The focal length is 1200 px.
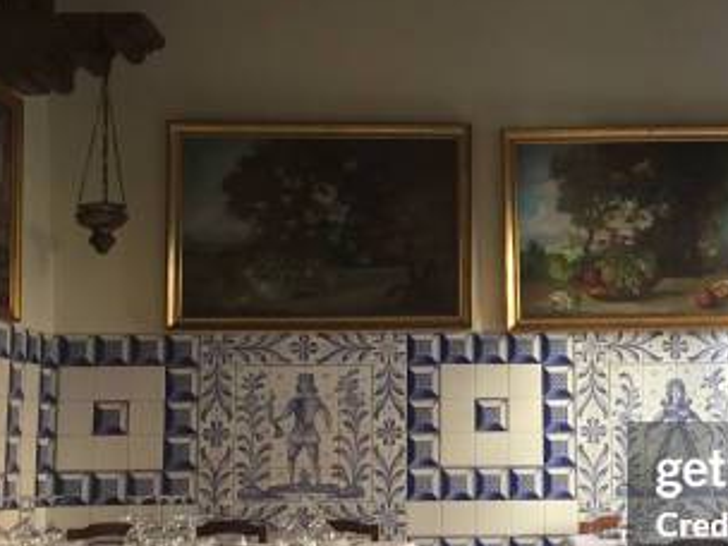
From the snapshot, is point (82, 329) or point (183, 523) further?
point (82, 329)

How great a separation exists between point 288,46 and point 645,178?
2.24m

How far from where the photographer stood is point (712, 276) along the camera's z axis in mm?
6707

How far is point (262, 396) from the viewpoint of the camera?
6.84 metres

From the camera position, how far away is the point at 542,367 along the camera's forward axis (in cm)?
676

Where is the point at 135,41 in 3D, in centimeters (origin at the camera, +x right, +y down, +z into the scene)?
(-124, -126, 679)

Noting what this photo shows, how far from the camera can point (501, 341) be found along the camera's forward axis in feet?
22.3

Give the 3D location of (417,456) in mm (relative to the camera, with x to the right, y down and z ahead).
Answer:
(305, 1035, 6744)

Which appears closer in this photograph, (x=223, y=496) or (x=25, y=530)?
(x=25, y=530)

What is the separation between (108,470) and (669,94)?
12.8ft

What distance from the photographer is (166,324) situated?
22.7ft

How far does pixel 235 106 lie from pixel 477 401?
7.31 ft

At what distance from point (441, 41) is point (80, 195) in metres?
2.28

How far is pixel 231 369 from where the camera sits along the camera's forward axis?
22.6 feet

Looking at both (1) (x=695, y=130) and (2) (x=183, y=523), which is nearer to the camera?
(2) (x=183, y=523)

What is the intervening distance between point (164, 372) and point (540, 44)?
2899 millimetres

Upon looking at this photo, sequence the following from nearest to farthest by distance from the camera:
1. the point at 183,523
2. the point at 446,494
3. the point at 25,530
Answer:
the point at 183,523 < the point at 25,530 < the point at 446,494

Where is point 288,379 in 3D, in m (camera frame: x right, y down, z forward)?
(-0.42, 0.60, 6.84)

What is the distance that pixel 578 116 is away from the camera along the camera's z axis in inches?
275

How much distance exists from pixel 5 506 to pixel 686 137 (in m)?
4.24

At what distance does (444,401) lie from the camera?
677 cm

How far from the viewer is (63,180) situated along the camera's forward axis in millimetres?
7170

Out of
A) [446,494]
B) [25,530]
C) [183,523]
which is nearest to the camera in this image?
[183,523]
